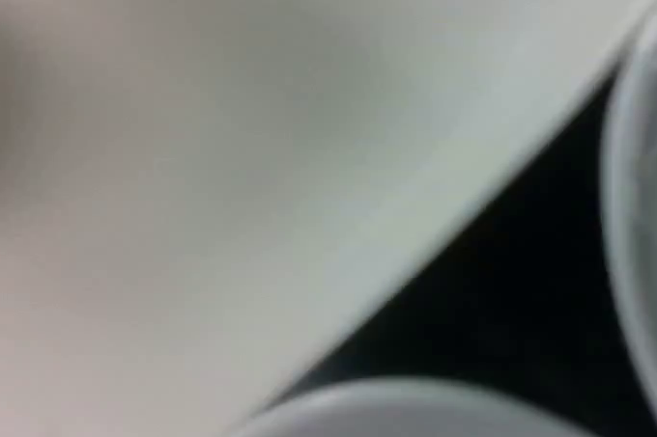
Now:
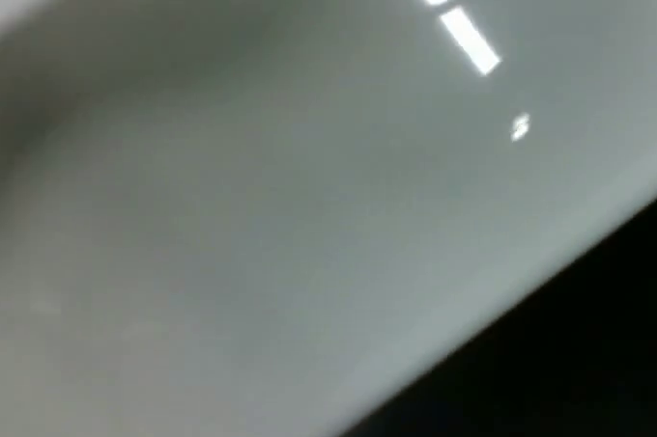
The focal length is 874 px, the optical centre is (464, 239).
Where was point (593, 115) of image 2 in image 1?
[322, 207]
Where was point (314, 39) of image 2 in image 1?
[30, 179]
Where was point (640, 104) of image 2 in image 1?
[364, 190]
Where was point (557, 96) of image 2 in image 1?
[284, 191]
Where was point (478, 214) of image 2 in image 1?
[233, 321]
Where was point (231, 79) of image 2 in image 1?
out of view
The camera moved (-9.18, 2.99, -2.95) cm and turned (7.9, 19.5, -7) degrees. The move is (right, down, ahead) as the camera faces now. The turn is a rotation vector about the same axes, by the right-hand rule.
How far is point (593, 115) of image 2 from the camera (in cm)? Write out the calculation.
Same point in image 1: (322, 207)
Lens distortion: small
Corrected for the turn = (322, 207) rotated by (-7.9, -19.5, 7) degrees = (-18, 293)
Parallax in x = -18 − 593 = -611 px
Pixels from centre = -18 − 464 = -482 px
Depth = (focal length × move right − pixels from centre × move ahead) ÷ parallax = (874 × (-9.18) − (-482) × (-2.95)) ÷ (-611) = (-8023.32 − 1421.9) ÷ (-611) = -9445.22 ÷ (-611) = 15.5 cm
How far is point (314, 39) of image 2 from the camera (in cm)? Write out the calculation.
Same point in image 1: (30, 179)
Lens distortion: small
Corrected for the turn = (30, 179) rotated by (-7.9, -19.5, 7) degrees = (-426, 212)
Parallax in x = -426 − 314 = -740 px
Pixels from centre = -426 − 464 = -890 px
Depth = (focal length × move right − pixels from centre × move ahead) ÷ parallax = (874 × (-9.18) − (-890) × (-2.95)) ÷ (-740) = (-8023.32 − 2625.5) ÷ (-740) = -10648.82 ÷ (-740) = 14.4 cm
